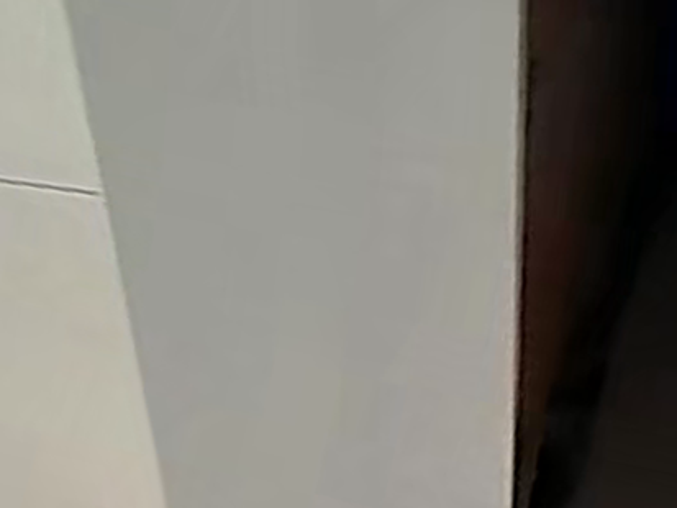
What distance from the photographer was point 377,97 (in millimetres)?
218

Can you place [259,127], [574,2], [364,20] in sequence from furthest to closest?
[574,2], [259,127], [364,20]

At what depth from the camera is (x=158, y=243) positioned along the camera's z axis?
246 millimetres

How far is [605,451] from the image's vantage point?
1.283 feet

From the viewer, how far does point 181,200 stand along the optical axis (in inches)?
9.48

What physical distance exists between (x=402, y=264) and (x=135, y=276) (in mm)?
54

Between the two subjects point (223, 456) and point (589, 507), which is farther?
point (589, 507)

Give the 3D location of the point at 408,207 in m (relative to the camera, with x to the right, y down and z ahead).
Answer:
(0.012, -0.008, 0.226)

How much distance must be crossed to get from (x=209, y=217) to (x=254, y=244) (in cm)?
1.0

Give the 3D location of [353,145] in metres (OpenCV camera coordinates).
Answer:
(0.003, -0.019, 0.226)

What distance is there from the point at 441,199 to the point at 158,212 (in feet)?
0.186

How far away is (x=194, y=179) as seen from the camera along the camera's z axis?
23.8 cm

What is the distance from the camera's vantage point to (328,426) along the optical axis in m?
0.259

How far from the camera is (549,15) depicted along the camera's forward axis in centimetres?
29.3

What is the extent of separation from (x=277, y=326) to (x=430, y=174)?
0.166ft

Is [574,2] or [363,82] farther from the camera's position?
[574,2]

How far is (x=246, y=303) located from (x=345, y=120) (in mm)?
47

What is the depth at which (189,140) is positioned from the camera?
0.768ft

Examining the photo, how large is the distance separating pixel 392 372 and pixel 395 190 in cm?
4.2

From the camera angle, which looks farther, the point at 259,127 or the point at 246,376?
the point at 246,376

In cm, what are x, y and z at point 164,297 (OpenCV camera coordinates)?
(-3.5, 0.9, 25.3)

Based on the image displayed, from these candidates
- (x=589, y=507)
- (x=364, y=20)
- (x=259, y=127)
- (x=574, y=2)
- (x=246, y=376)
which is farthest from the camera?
(x=589, y=507)

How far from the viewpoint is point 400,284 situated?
0.781ft
